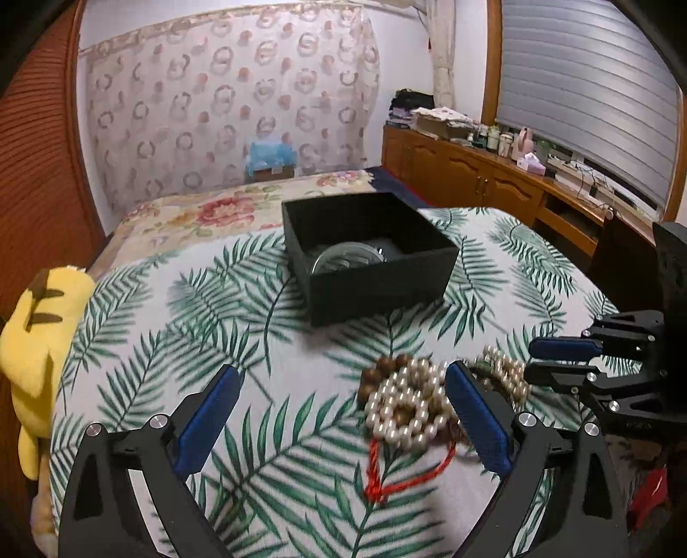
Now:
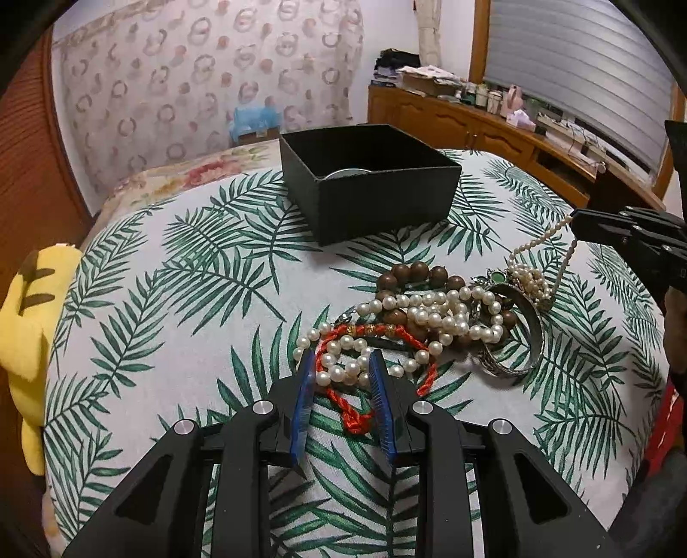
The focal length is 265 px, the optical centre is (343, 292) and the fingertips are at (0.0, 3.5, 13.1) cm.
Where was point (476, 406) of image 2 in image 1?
[442, 493]
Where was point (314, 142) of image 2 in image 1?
[315, 212]
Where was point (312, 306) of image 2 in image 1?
[300, 392]
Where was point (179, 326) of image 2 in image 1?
[179, 393]
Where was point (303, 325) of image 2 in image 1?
[290, 409]
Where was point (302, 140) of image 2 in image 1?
[303, 210]
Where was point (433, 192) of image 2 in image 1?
[427, 277]
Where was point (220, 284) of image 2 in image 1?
[217, 358]
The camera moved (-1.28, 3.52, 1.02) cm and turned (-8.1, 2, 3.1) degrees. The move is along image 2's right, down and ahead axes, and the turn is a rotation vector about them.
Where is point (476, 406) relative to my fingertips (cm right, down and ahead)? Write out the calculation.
In image 1: (442, 493)
Lens distortion: too large to triangulate
Depth by eye ~ 12.0 cm
Right of the camera ~ 7.2 cm
Down from the camera ~ 6.2 cm
Offset = (right, down, depth) - fingertips = (7.2, 6.2, 12.0) - (0.0, 3.5, 13.1) = (7.2, 2.7, -1.1) cm
Between the fingers? no
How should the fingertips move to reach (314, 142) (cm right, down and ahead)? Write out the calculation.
In image 1: (315, 212)
Lens distortion: too large to triangulate
Depth by eye ~ 24.3 cm
Right of the camera ~ -3.0 cm
Down from the camera ~ -15.6 cm
Offset = (right, down, depth) - fingertips = (-3.0, -15.6, 24.3) - (0.0, 3.5, 13.1) = (-3.0, -19.1, 11.2) cm
Between the fingers? no
